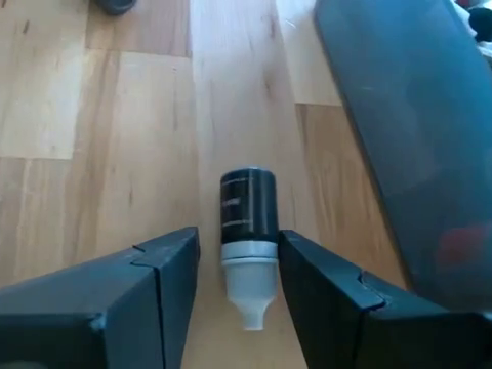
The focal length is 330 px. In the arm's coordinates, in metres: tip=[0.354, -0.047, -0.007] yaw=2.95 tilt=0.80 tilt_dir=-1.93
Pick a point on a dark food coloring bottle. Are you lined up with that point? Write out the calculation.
Dark food coloring bottle: pixel (247, 219)
Going straight down, the gripper lands at: (242, 240)
Error right in the picture ≈ -0.001 m
Error up in the picture ≈ 0.004 m
Picture right, in the arm's axes = (cos(yaw), sin(yaw)) = (cos(2.95), sin(2.95)) = (-0.982, 0.190)
Picture up, in the arm's axes = (-sin(yaw), cos(yaw)) = (-0.190, -0.982)
Move = error right × picture right + error up × picture up = -0.001 × (-0.982, 0.190) + 0.004 × (-0.190, -0.982) = (0.000, -0.004) m
New position = tip + move = (0.354, -0.047) + (0.000, -0.004) = (0.354, -0.051) m
Length of the move = √(0.000² + (-0.004)²) = 0.004 m
Lined up (within 0.02 m)? 0.004 < 0.02, so yes
